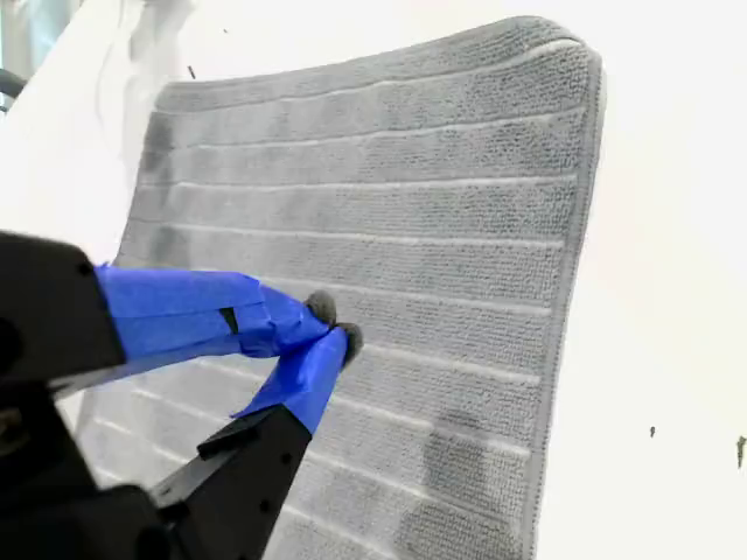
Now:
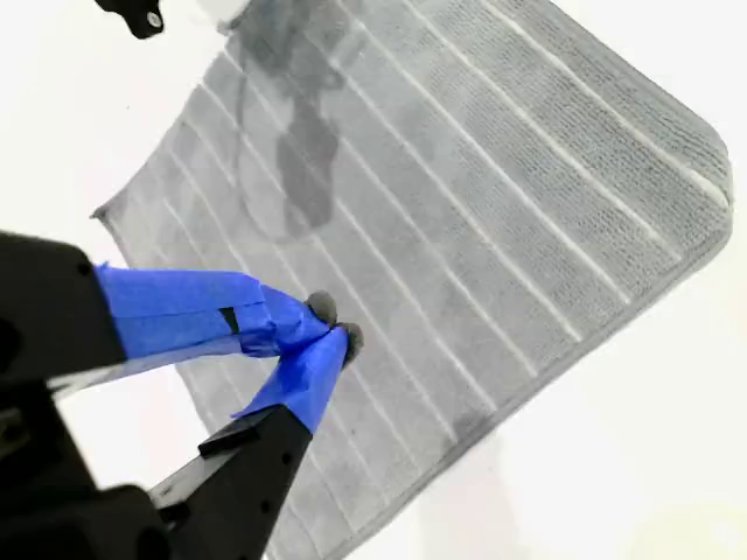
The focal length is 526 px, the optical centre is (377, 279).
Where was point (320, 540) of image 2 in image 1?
out of view
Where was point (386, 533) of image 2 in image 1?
out of view
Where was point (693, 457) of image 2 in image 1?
out of view
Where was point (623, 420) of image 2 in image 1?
out of view
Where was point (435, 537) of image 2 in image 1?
out of view
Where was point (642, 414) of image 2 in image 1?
out of view
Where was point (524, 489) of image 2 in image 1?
out of view
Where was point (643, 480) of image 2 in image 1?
out of view
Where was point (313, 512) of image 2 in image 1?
out of view
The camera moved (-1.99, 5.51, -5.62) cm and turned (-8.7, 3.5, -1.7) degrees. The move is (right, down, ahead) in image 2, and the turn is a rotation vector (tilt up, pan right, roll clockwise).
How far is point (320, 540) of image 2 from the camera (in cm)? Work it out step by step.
In image 1: out of view, so can't triangulate
Estimated depth ≈ 26.3 cm
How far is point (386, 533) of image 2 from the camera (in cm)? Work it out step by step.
In image 1: out of view, so can't triangulate
Estimated depth ≈ 24.9 cm
